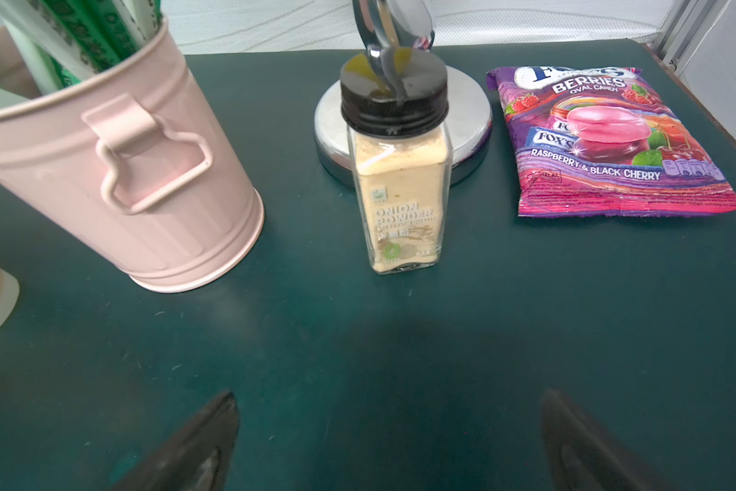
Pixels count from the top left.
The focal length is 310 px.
* **the black lid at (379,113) forward offset from the jaw tips along the gripper's pointing direction:** 7.4 cm
* **the black lid alignment move from the tool axis:** left 0.2 cm, up 7.3 cm
